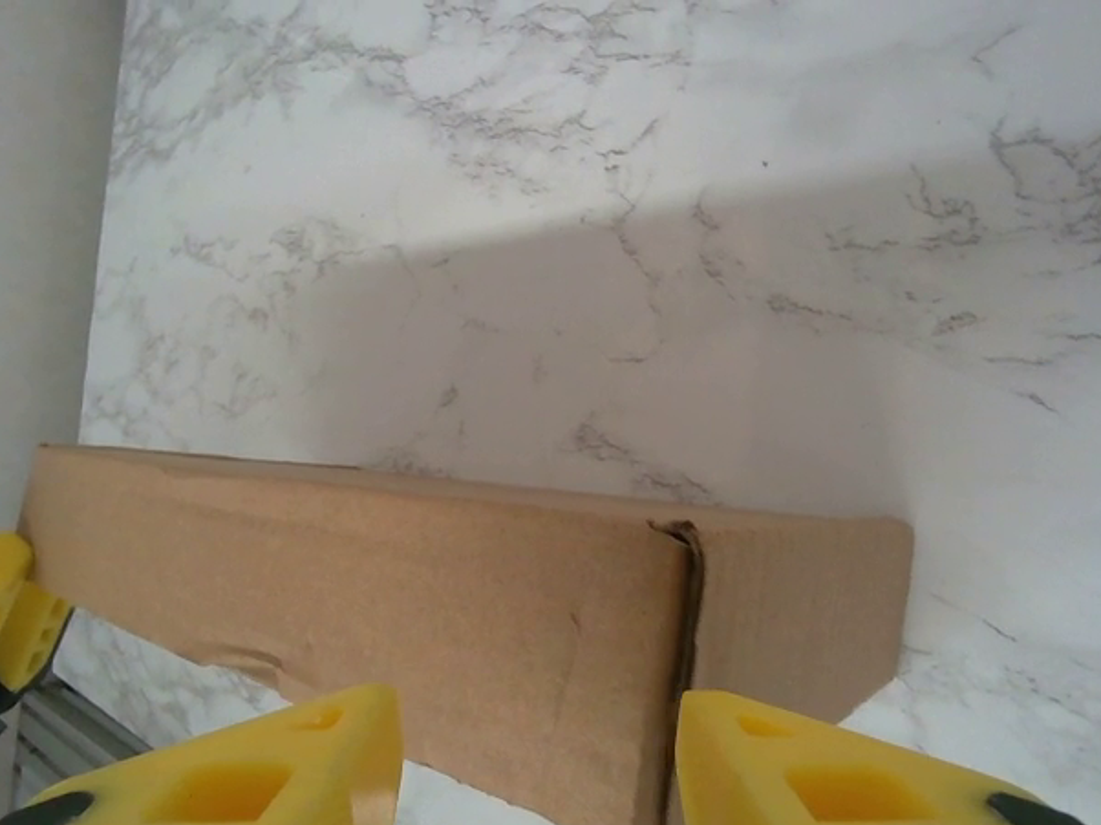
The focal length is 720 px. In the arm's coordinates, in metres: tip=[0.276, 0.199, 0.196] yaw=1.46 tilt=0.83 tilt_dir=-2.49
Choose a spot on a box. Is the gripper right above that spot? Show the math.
Box: pixel (542, 622)
Spot straight below the gripper: (636, 691)
Gap right in the picture ≈ -0.018 m
Gap up in the picture ≈ 0.009 m
Picture right, in the arm's axes = (cos(yaw), sin(yaw)) = (cos(1.46), sin(1.46)) = (0.111, 0.994)
Picture up, in the arm's axes = (-sin(yaw), cos(yaw)) = (-0.994, 0.111)
Move = gap right × picture right + gap up × picture up = -0.018 × (0.111, 0.994) + 0.009 × (-0.994, 0.111) = (-0.011, -0.017) m
Target = tip + move = (0.276, 0.199) + (-0.011, -0.017) = (0.265, 0.182) m
Distance to move = √((-0.011)² + (-0.017)²) = 0.02025 m
Lined up (within 0.02 m)? 0.02025 ≥ 0.02, so no
